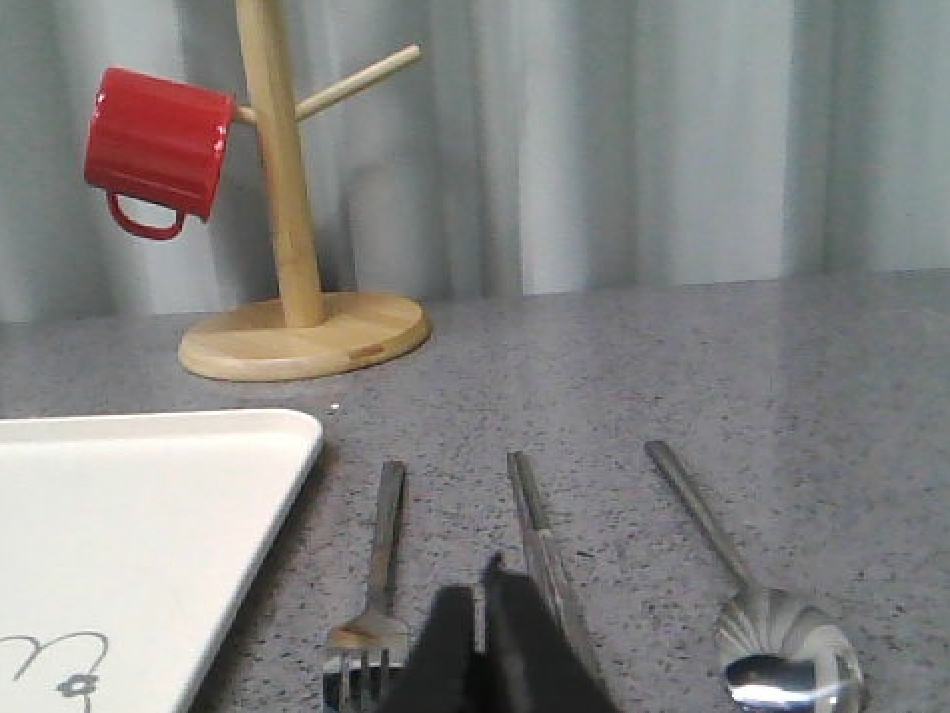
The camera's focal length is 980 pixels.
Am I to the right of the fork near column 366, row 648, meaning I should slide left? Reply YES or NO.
YES.

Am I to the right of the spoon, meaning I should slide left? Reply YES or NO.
NO.

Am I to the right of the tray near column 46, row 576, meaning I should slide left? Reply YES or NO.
YES.

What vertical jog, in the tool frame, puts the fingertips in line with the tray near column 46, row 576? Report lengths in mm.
For the arm to point straight at the tray near column 46, row 576, its up/down shift in the gripper's own frame is 116 mm down.

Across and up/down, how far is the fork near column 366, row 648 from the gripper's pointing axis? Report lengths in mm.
To center the fork near column 366, row 648 on the tool axis, the gripper moves 31 mm left and 86 mm down.

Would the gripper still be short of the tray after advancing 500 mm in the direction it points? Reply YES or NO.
NO.

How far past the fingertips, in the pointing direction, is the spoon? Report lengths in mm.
Ignoring sideways offset, the spoon is ahead of the fingertips along the gripper's axis by 129 mm.

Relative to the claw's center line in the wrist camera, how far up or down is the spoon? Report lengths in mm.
The up/down offset of the spoon from the tool axis, in the tool frame, is 97 mm down.

